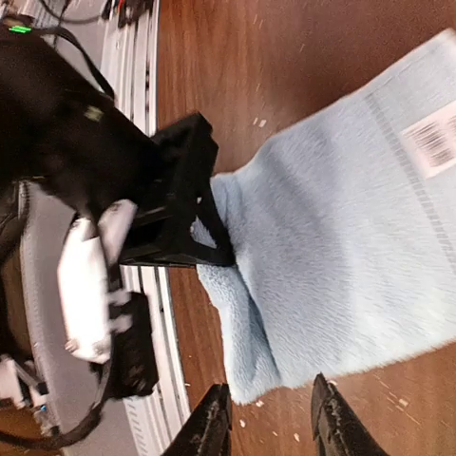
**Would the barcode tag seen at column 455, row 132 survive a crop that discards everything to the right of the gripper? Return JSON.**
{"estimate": "no"}

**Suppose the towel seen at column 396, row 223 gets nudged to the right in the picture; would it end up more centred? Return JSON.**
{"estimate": "no"}

